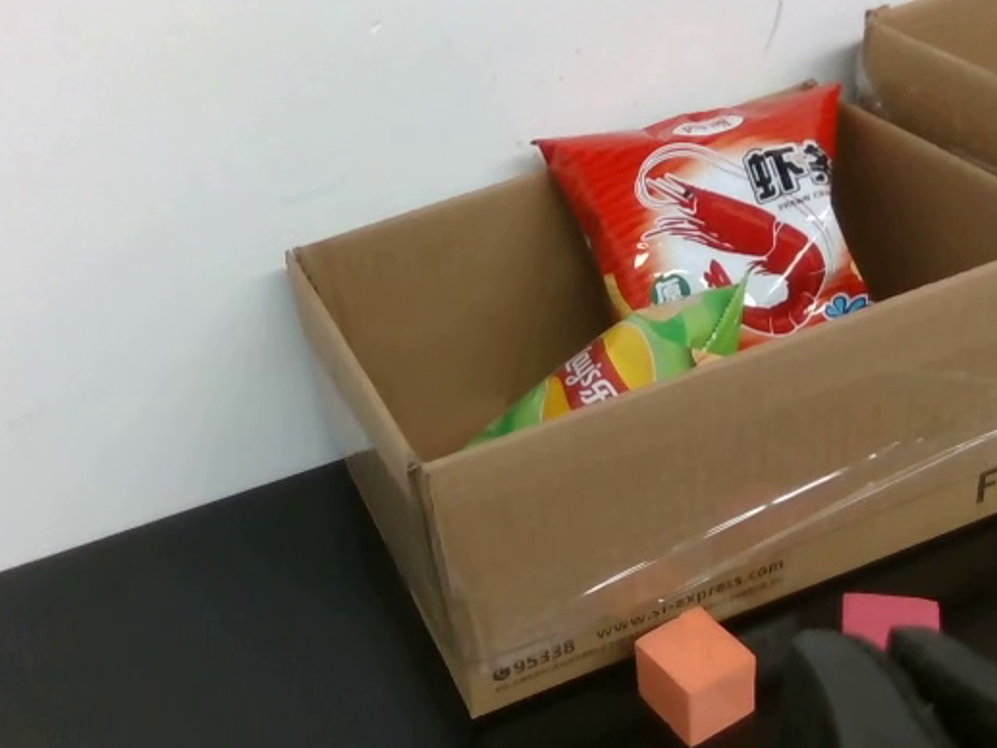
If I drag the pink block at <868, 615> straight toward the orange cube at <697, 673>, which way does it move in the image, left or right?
left
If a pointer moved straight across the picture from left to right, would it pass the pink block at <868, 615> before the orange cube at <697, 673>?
no
